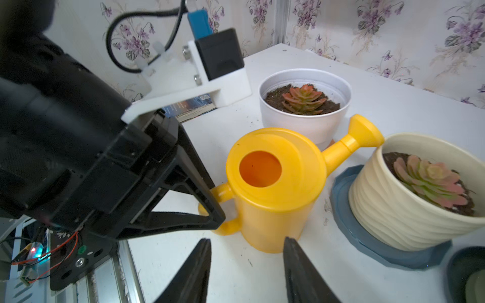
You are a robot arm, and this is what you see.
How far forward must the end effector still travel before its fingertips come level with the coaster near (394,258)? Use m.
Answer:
Something like 0.067 metres.
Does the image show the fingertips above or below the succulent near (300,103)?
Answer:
In the image, the fingertips are below the succulent near (300,103).
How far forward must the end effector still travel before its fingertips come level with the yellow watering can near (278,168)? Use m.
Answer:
Something like 0.077 metres.
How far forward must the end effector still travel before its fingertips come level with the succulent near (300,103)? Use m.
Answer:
Something like 0.190 metres.
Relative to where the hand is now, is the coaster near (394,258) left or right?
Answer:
Right!
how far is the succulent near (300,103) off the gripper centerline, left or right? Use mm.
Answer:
Estimate: 81 millimetres to the right.
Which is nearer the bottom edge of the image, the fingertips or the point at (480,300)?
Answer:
The point at (480,300) is nearer the bottom of the image than the fingertips.
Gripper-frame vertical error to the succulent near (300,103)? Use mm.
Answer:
Go 34 millimetres up.
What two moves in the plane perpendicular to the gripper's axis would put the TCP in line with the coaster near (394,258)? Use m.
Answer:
You'd move 0.180 metres to the right and 0.111 metres down.
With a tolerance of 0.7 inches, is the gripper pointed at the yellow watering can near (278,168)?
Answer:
no
